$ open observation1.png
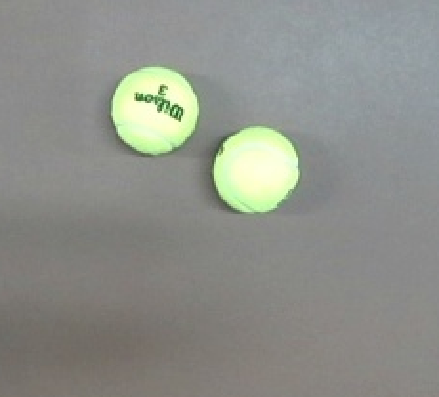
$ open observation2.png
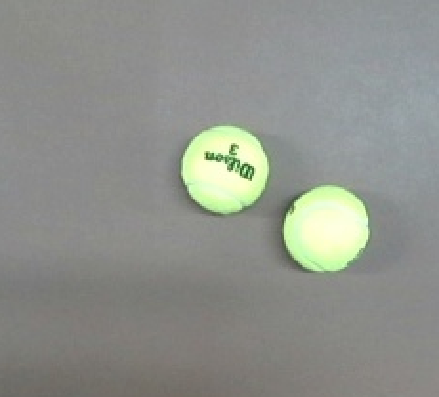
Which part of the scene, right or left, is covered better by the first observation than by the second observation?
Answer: Right
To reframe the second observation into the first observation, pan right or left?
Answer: Right
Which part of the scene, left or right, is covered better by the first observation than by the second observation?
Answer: Right
